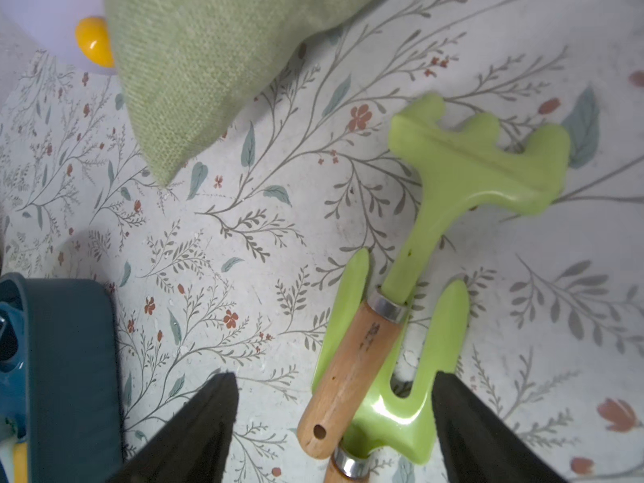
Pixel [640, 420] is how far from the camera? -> 10.3 centimeters.
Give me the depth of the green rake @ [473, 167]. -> 11.1 centimeters.
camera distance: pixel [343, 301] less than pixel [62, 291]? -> Yes.
